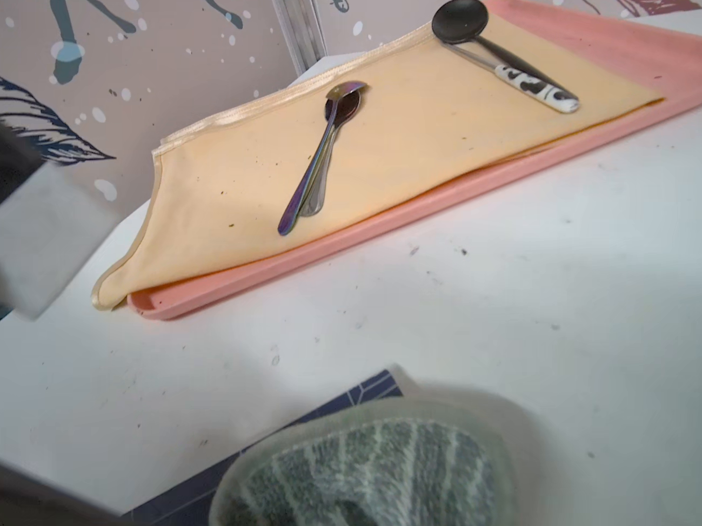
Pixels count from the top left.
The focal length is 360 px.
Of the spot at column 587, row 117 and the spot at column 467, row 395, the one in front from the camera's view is the spot at column 467, row 395.
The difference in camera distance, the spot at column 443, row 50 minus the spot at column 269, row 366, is 19 cm.
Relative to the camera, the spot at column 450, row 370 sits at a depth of 15 cm.
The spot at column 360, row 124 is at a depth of 30 cm.
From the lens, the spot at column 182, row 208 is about 28 cm away.
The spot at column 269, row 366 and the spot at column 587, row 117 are 22 cm apart.
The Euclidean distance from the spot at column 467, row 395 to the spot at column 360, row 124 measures 22 cm.
